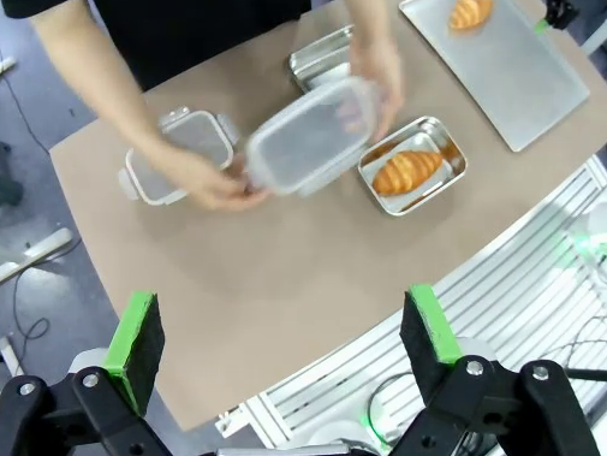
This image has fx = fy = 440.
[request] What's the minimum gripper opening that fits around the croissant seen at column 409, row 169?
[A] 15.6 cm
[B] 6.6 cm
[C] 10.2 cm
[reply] B
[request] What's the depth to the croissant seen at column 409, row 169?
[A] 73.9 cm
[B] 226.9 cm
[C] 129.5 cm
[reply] A
